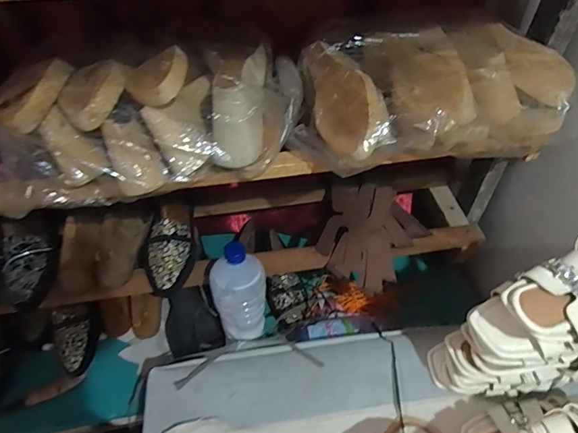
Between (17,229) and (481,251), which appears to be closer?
(17,229)

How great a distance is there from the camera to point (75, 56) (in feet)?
2.061

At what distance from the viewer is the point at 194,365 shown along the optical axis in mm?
655

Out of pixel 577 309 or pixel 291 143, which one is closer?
pixel 577 309

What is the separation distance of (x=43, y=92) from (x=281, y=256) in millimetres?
439

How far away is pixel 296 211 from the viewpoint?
3.187 ft

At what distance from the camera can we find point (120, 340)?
827 mm

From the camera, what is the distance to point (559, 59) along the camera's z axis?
54.9cm

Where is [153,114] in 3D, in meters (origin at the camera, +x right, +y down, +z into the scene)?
(-0.154, -0.117, 0.481)

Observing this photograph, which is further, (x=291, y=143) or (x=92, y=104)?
(x=291, y=143)

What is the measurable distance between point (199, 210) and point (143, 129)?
349 mm

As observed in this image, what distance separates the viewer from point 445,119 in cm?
45.1

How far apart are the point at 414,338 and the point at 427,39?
0.471 meters

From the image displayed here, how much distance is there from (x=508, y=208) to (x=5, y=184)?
0.824 m

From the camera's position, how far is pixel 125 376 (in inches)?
30.97

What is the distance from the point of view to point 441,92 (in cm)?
46.0

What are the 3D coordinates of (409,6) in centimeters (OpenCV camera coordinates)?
(19.7, -34.3, 66.9)

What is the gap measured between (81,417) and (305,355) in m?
0.409

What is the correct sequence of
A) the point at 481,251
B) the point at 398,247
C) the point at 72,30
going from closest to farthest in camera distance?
1. the point at 72,30
2. the point at 398,247
3. the point at 481,251

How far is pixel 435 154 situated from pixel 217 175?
0.310m

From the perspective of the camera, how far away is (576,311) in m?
0.436

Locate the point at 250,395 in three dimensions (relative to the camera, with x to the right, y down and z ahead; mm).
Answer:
(-56, 267, 620)

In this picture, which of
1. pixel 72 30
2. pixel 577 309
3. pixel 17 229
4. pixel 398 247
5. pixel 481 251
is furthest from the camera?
pixel 481 251
